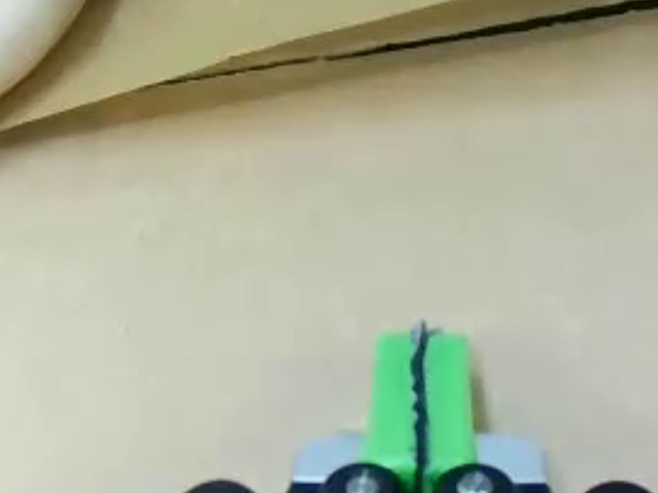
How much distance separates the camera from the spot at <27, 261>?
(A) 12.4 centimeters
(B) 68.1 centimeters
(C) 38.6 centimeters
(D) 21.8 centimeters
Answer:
D
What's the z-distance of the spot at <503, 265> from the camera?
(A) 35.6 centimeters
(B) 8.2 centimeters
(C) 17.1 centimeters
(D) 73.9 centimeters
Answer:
C
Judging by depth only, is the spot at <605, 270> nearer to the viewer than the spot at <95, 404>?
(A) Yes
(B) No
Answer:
A
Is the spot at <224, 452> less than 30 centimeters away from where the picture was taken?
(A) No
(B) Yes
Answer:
B
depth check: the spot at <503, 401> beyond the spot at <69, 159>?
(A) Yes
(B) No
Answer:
B
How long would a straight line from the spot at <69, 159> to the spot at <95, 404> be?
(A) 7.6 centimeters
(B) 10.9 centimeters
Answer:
A
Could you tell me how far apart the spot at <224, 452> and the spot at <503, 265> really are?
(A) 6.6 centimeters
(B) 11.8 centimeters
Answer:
A
